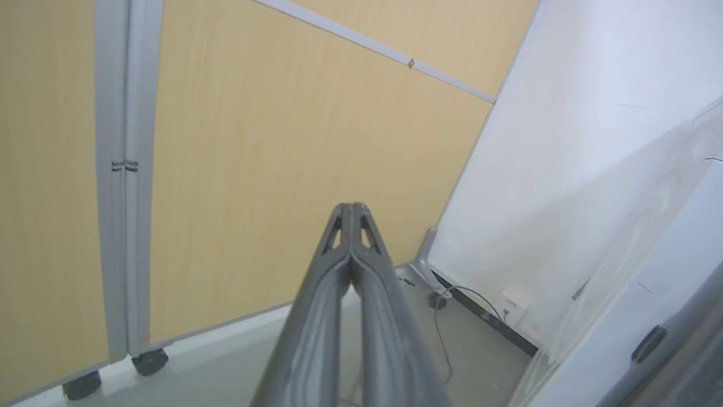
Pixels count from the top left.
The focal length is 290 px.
greater camera distance (pixel <603, 133>, pixel <187, 178>) - Pixel <603, 133>
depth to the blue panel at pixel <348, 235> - Can't see any blue panel
distance between the wooden wall panel at pixel <248, 140> and pixel <96, 280> - 14.2 inches
pixel <64, 221>/pixel <137, 349> farther from lens - Pixel <137, 349>
